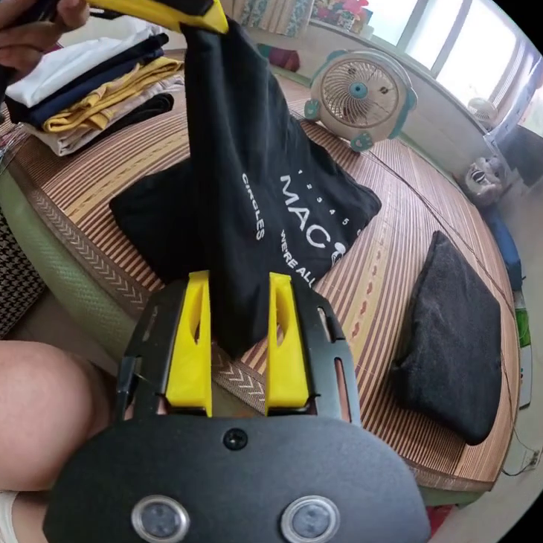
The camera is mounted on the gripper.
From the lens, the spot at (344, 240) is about 34.0 cm away.
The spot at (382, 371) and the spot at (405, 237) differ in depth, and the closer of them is the spot at (382, 371).
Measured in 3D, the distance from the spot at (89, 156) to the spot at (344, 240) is 53.4 cm.
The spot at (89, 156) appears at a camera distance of 28.6 cm.
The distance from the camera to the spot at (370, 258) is 36.4 cm.
